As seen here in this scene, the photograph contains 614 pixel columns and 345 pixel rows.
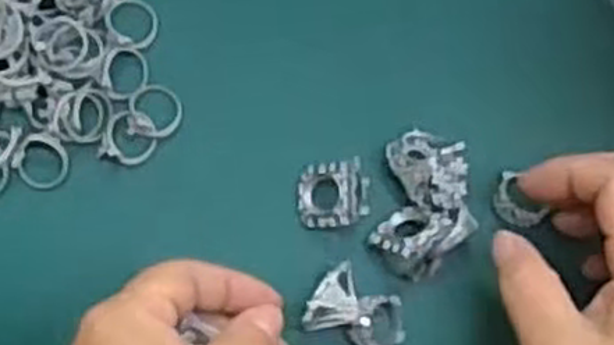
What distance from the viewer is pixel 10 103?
0.410 metres

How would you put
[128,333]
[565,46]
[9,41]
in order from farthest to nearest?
[565,46] > [9,41] > [128,333]

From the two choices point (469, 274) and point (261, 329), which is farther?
point (469, 274)

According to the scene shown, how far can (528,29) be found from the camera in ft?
1.567

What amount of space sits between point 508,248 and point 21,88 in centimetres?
19.7

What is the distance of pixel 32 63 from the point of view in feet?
1.348

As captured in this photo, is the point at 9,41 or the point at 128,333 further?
the point at 9,41

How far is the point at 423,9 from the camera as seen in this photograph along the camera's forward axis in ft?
1.578

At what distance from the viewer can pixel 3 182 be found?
16.40 inches

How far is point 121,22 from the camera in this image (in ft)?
1.404

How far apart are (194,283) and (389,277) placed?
92 mm

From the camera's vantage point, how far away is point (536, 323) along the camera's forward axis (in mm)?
379

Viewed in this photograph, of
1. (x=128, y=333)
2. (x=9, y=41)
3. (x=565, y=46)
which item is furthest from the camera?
(x=565, y=46)

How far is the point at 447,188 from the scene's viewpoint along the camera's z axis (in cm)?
42.2

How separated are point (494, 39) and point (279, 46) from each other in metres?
0.096

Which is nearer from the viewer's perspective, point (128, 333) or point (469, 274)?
point (128, 333)

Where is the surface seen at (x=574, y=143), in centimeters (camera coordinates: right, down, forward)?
(11.7, -1.3, 47.8)

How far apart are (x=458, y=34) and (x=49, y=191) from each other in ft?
0.638

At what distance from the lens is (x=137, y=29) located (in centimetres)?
43.1

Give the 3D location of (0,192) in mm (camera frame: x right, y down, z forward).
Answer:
(-123, 8, 418)

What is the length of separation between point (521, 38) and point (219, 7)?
0.440 ft

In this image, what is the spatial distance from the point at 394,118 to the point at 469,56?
43 millimetres

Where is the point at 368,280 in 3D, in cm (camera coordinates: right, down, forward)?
(2.5, 4.4, 43.5)
